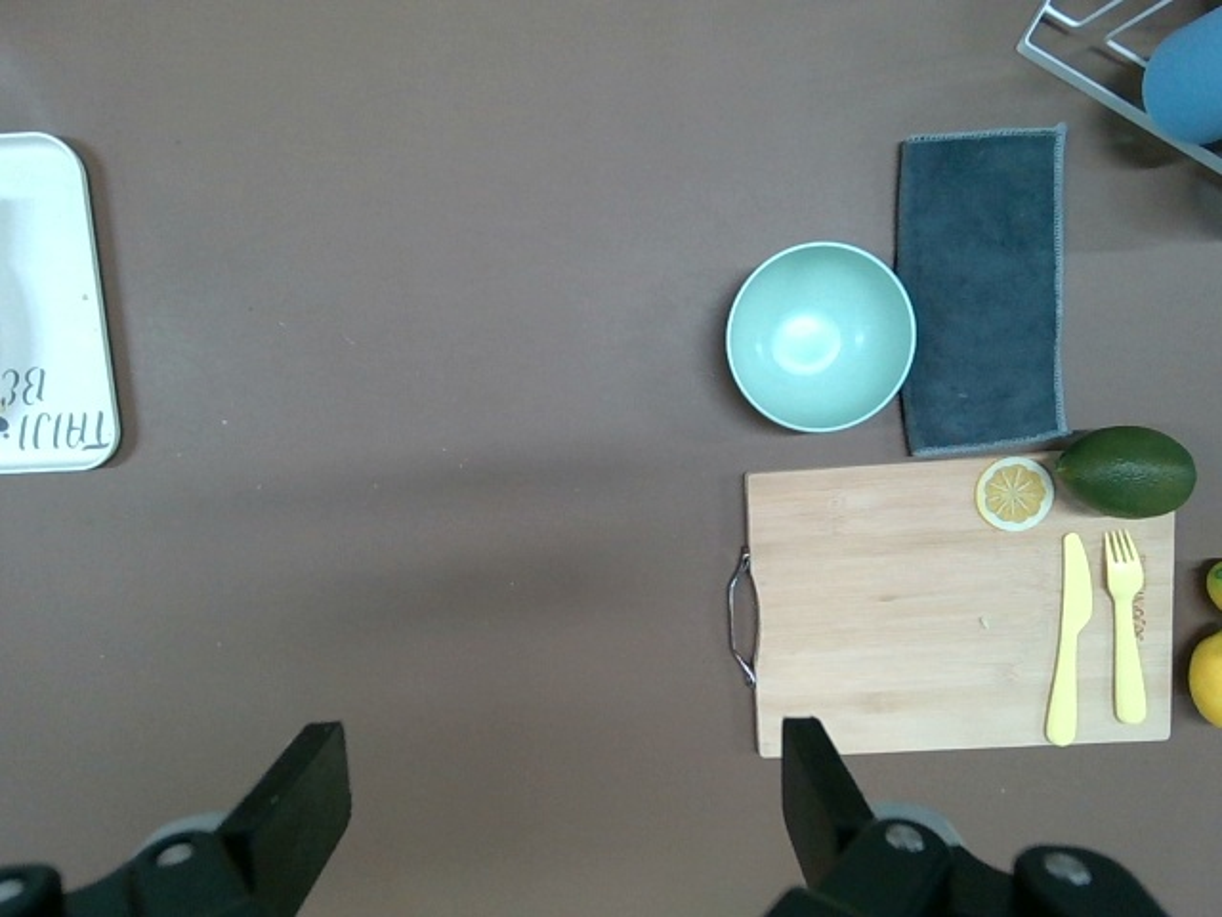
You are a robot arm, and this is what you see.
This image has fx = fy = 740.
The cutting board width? 32.5 centimeters
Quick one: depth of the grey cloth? 55.8 centimeters
